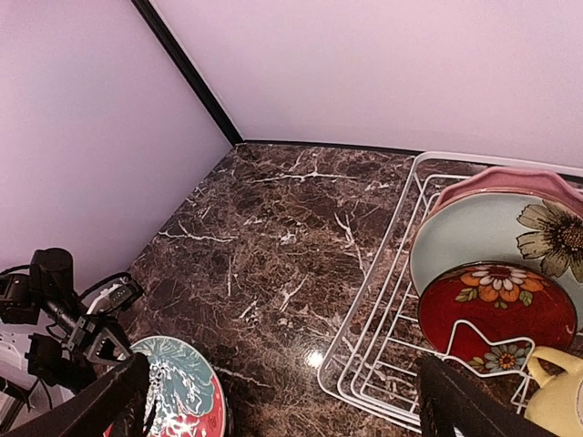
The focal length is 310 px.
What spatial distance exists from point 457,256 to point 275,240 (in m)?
0.353

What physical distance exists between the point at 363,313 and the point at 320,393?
11.8cm

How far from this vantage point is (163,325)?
0.541m

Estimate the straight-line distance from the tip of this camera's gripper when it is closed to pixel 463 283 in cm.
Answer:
21.1

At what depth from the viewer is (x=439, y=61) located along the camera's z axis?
395 millimetres

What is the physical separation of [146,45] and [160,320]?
0.682 meters

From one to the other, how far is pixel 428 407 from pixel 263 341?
373 millimetres

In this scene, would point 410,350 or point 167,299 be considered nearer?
point 410,350

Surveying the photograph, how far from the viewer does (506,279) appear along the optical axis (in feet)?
0.680

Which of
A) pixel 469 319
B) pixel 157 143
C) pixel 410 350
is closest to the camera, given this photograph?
pixel 469 319

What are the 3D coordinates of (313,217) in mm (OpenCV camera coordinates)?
(55, -5, 553)

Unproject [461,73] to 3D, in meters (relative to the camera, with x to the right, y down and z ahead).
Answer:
(0.271, -0.223, 0.386)

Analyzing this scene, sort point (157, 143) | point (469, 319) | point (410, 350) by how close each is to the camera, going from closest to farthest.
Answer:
point (469, 319), point (410, 350), point (157, 143)

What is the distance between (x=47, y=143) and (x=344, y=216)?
67.6cm

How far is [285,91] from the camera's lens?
663mm

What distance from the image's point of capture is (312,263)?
1.590 feet

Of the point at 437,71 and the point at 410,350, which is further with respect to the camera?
the point at 437,71

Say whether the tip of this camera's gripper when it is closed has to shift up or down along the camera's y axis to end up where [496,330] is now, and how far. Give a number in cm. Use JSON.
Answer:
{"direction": "down", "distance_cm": 5.3}

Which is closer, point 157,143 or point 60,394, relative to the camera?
point 60,394

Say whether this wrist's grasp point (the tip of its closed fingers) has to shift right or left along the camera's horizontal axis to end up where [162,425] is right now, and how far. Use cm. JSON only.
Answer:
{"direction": "left", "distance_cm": 16.7}

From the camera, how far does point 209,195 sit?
775 mm

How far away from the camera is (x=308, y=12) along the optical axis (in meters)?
0.460

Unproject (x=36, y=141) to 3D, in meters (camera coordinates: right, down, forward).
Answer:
(-0.567, -0.180, 0.550)

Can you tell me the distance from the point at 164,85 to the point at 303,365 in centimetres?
75.8

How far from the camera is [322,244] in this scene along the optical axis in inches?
19.74

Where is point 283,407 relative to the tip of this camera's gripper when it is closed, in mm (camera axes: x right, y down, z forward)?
(1, 186, 254)

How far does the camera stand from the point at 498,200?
199mm
